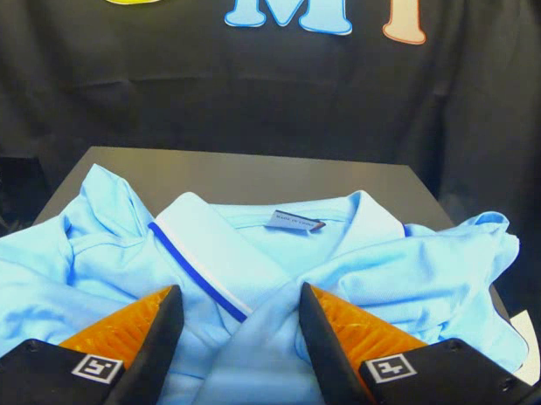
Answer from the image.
- estimated depth of the surface at [169, 17]: 23.4 inches
- depth at the surface at [85, 126]: 27.9 inches
- light blue polo shirt visible: Yes
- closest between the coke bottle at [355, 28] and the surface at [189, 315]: No coke bottle visible
- distance camera to the dark bench at [249, 175]: 11.0 inches
